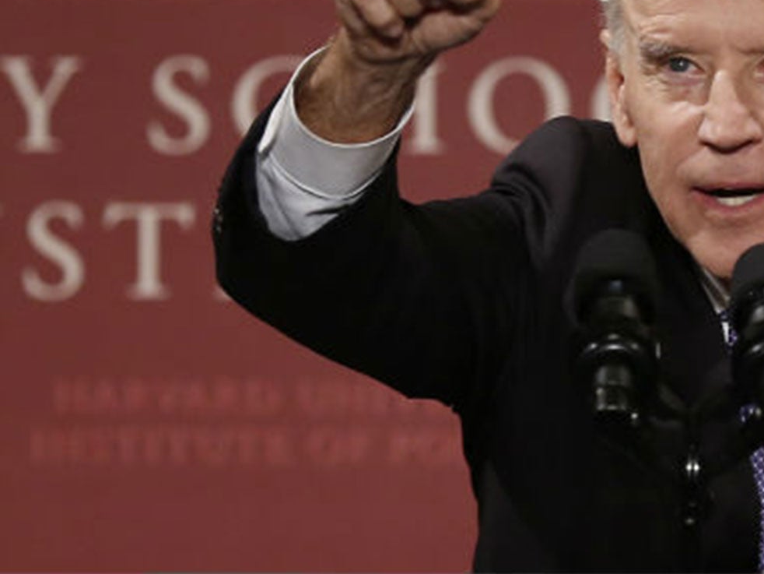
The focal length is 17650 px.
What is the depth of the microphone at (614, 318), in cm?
1034.4
